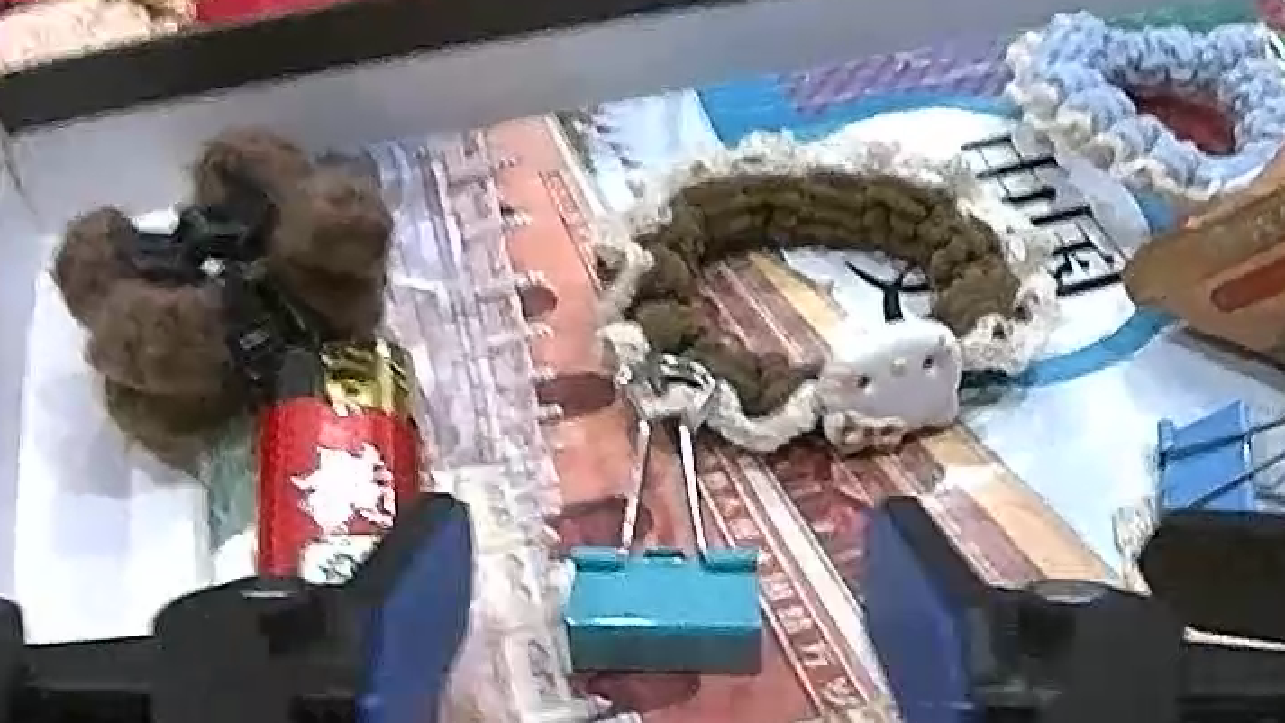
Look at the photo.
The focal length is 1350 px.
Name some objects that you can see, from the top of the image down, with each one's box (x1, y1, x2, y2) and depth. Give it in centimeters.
brown fuzzy hair tie: [54, 130, 393, 463], 21.0 cm
brown hair scrunchie: [624, 168, 1022, 420], 22.5 cm
red lighter: [256, 341, 420, 582], 19.4 cm
blue binder clip: [564, 359, 762, 674], 17.4 cm

